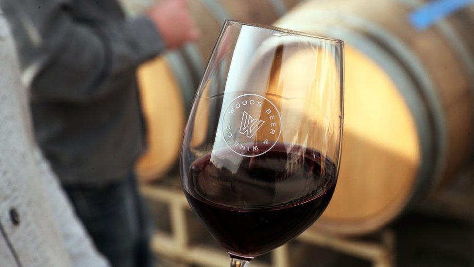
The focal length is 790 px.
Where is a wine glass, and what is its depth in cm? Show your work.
Location: (263, 137)
Opposite edges: (238, 265), (284, 30)
Apparent size = √((284 − 238)² + (265 − 30)²) = 239 px
Real size ≈ 13.1 cm
Depth = focal length × real size ÷ apparent size = 790 × 13.1 ÷ 239 = 43.3 cm
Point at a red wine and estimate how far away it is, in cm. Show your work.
Location: (260, 196)
Opposite edges: (192, 206), (334, 184)
Apparent size = √((334 − 192)² + (206 − 184)²) = 144 px
Real size ≈ 8.0 cm
Depth = focal length × real size ÷ apparent size = 790 × 8.0 ÷ 144 = 43.9 cm
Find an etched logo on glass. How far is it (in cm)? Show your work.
Location: (251, 125)
Opposite edges: (246, 156), (255, 94)
Apparent size = √((255 − 246)² + (156 − 94)²) = 63 px
Real size ≈ 3.4 cm
Depth = focal length × real size ÷ apparent size = 790 × 3.4 ÷ 63 = 42.6 cm
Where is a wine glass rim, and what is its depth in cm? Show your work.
Location: (284, 31)
Opposite edges: (226, 19), (343, 42)
Apparent size = √((343 − 226)² + (42 − 19)²) = 119 px
Real size ≈ 6.4 cm
Depth = focal length × real size ÷ apparent size = 790 × 6.4 ÷ 119 = 42.5 cm
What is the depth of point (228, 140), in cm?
42.8
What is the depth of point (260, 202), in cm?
43.0
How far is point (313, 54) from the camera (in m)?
0.43
